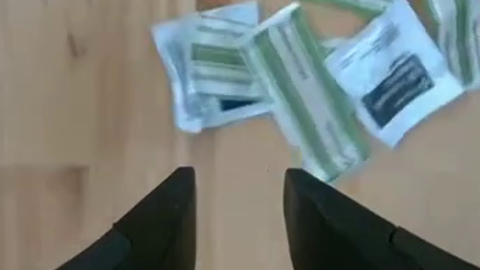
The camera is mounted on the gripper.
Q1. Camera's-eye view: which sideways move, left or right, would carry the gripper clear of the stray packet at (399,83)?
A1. left

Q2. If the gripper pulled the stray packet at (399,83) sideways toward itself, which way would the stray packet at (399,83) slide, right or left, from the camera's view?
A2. left

